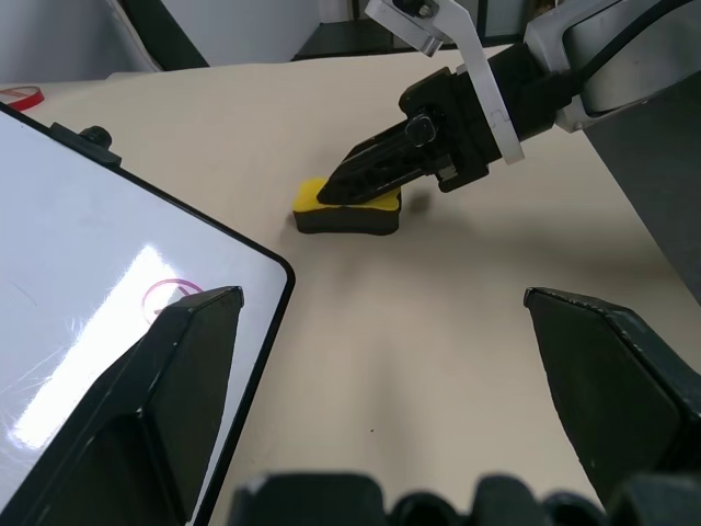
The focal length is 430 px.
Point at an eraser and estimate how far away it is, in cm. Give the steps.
Position in the image: (347, 209)
Endpoints: (293, 205), (400, 207)
Size in pixels = sqrt((400 - 293)**2 + (207 - 205)**2) = 107 px
Actual size ~ 7.4 cm
Depth = focal length * actual size / size in pixels = 430 * 7.4 / 107 = 29.7 cm
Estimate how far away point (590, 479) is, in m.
0.076
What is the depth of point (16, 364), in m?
0.135
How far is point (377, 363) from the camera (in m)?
0.219
